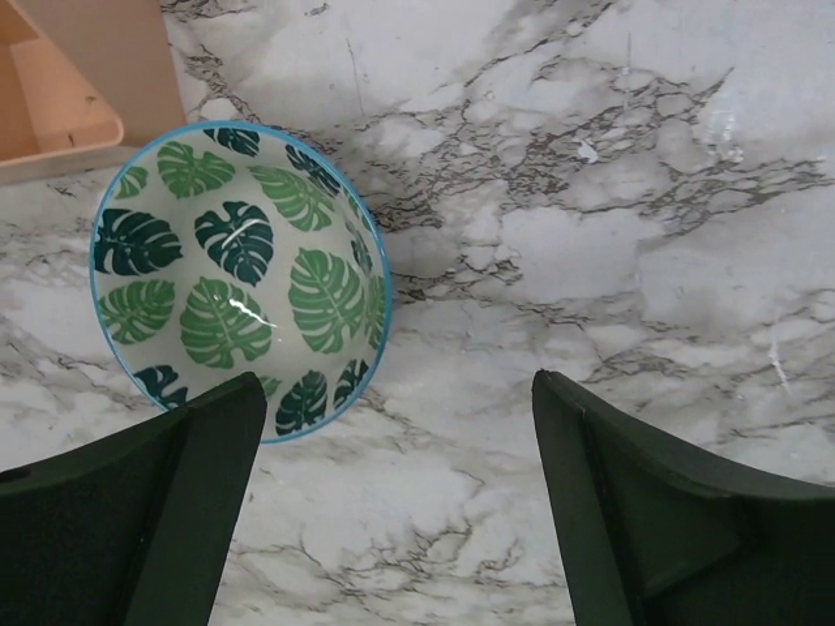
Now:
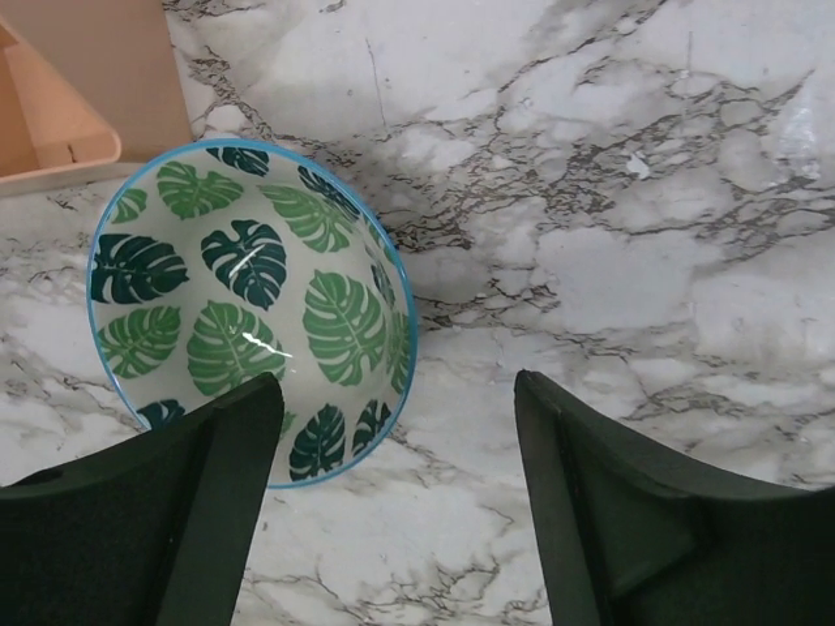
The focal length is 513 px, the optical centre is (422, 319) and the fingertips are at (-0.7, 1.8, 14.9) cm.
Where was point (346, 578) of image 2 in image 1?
[328, 544]
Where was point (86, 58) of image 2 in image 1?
[95, 49]
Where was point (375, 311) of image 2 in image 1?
[354, 284]
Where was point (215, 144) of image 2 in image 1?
[212, 125]
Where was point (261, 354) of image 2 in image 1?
[250, 326]
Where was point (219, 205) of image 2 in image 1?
[213, 186]
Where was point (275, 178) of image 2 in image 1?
[265, 158]
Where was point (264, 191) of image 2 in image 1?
[254, 172]
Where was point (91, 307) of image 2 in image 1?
[94, 277]
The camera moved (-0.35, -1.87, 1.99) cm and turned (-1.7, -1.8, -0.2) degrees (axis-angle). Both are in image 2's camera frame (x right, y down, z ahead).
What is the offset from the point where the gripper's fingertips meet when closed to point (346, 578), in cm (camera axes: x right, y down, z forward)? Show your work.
In image 1: (328, 544)
Lens distortion: small
Corrected for the turn = (328, 544) rotated by (1.7, 1.8, 0.2) degrees = (345, 525)
Parallax in y = 525 − 578 = -53 px
Pixels from centre = 525 − 319 = 206 px
Depth = (focal length × move down − pixels from centre × move ahead) ÷ parallax = (513 × (-1.87) − 206 × 1.99) ÷ (-53) = (-959.31 − 409.94) ÷ (-53) = -1369.25 ÷ (-53) = 25.8 cm
Right of the camera = (x − centre x) × depth ÷ focal length = (346 − 422) × 25.8 ÷ 513 = -3.8 cm
Down from the camera = (y − centre y) × depth ÷ focal length = (578 − 319) × 25.8 ÷ 513 = 13.0 cm
From the fingertips = (right, down, depth) − fingertips = (-3.8, 13.0, 25.8) − (-0.7, 1.8, 14.9) = (-3.1, 11.2, 10.9) cm
Between the fingers? no
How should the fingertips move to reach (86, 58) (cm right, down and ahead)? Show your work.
In image 1: (95, 49)
Lens distortion: small
Corrected for the turn = (95, 49) rotated by (1.7, 1.8, 0.2) degrees = (113, 34)
Parallax in x = 113 − 86 = 27 px
Pixels from centre = 113 − 422 = -309 px
Depth = (focal length × move right − pixels from centre × move ahead) ÷ parallax = (513 × (-0.35) − (-309) × 1.99) ÷ 27 = (-179.55 − (-614.91)) ÷ 27 = 435.36 ÷ 27 = 16.1 cm
Right of the camera ≈ -10.7 cm
Down from the camera ≈ -8.3 cm
From the fingertips = (right, down, depth) − fingertips = (-10.7, -8.3, 16.1) − (-0.7, 1.8, 14.9) = (-10.0, -10.1, 1.2) cm
Between the fingers? no
